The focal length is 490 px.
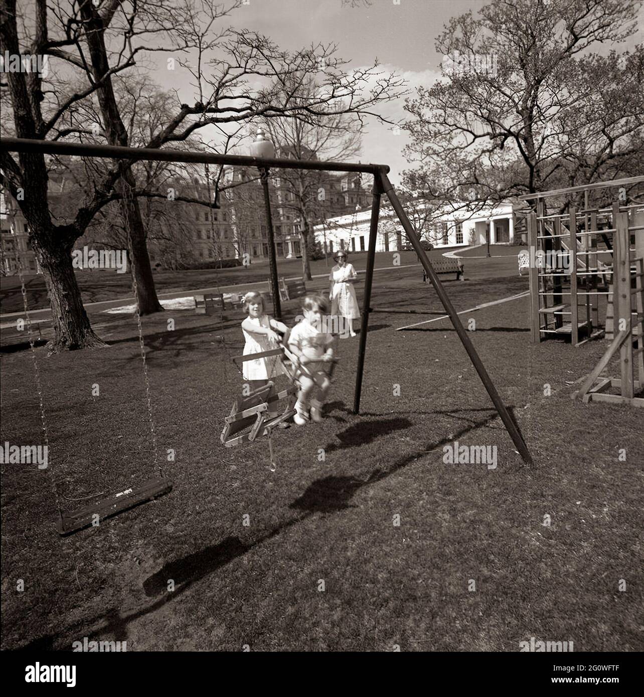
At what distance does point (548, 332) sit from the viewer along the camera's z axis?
11.4 metres

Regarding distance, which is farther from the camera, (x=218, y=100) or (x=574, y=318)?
(x=218, y=100)

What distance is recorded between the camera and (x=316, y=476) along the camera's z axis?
527cm

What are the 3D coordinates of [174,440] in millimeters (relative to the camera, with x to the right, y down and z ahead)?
(-2018, 1262, 6734)

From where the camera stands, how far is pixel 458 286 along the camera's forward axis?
25.9 m

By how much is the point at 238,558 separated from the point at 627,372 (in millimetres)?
5733

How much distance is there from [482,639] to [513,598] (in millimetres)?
434

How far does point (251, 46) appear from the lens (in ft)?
43.1

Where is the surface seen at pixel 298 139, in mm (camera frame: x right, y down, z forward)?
(-1313, -11788, 27656)

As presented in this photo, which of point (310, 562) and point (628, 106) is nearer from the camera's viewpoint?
point (310, 562)

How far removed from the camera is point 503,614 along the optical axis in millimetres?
3146

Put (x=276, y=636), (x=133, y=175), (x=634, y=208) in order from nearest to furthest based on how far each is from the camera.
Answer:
(x=276, y=636), (x=634, y=208), (x=133, y=175)

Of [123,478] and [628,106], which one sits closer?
[123,478]

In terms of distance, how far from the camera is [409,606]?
328 centimetres

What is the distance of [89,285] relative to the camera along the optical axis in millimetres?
35812

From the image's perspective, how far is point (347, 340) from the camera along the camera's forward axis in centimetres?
1335

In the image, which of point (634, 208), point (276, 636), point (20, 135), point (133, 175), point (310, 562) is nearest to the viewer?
point (276, 636)

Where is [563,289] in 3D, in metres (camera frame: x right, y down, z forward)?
(6.85, -1.69, 13.94)

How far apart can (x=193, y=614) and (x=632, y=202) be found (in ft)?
50.5

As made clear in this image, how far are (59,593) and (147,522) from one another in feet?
3.50

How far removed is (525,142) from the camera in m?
16.5

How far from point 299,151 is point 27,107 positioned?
56.8 feet
